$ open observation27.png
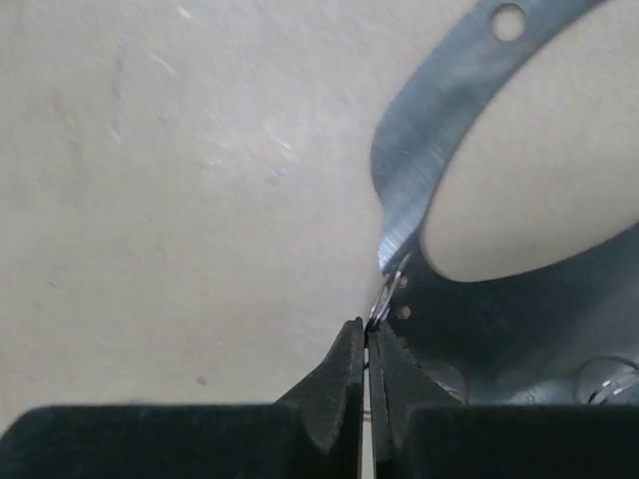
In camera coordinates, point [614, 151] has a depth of thirteen centimetres.
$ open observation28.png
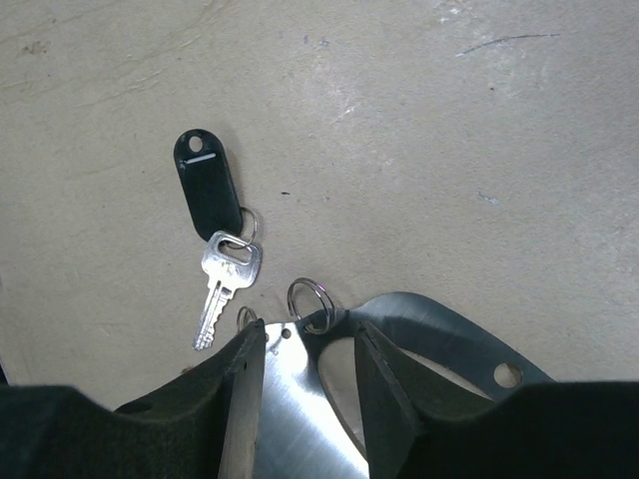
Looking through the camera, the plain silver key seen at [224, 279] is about eighteen centimetres away.
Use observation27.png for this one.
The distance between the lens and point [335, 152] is fifteen centimetres.
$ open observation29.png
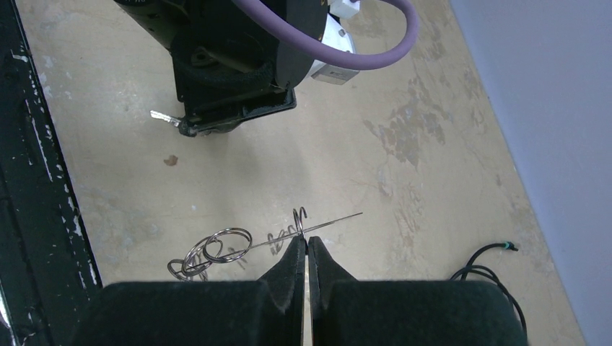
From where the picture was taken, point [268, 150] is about thirty-nine centimetres away.
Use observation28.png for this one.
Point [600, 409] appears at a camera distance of three centimetres.
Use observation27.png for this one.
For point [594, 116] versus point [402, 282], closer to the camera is point [594, 116].
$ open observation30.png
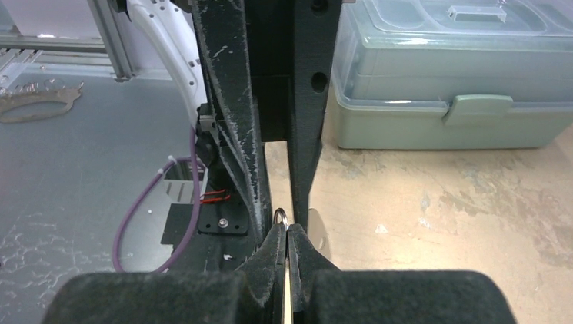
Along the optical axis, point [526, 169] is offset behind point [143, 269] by fifteen centimetres.
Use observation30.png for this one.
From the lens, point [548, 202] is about fifty-three centimetres away.
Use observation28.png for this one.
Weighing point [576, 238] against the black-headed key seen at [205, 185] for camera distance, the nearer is point [576, 238].
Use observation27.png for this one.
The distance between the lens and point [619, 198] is thirteen centimetres.
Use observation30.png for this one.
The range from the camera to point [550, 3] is fifty-four centimetres.
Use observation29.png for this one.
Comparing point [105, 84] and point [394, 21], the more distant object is point [394, 21].
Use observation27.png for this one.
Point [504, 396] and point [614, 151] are eight centimetres apart.
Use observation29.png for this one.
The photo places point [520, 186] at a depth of sixty-two centimetres.
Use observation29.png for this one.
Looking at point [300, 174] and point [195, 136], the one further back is point [300, 174].
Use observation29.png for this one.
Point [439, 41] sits sixty centimetres from the camera.
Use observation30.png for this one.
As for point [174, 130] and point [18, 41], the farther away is point [18, 41].
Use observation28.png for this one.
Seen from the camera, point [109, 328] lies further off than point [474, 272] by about four centimetres.
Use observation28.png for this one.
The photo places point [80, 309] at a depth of twenty centimetres.
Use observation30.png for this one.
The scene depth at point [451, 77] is forty-eight centimetres.
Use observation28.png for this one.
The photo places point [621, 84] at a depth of fifteen centimetres.
